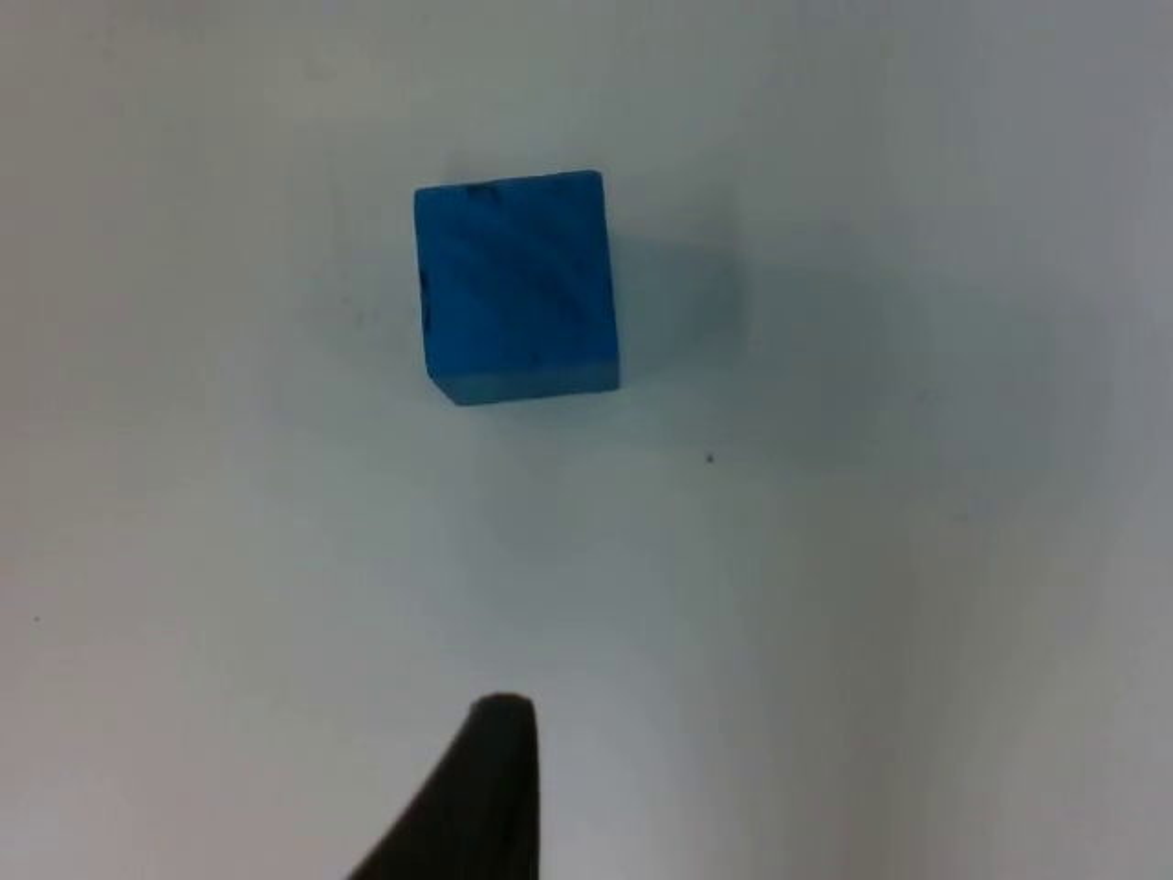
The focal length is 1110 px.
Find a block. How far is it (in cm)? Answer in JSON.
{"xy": [515, 255], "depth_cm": 29.0}
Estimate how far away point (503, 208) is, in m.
0.292
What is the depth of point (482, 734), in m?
0.105
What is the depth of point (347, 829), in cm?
32.4
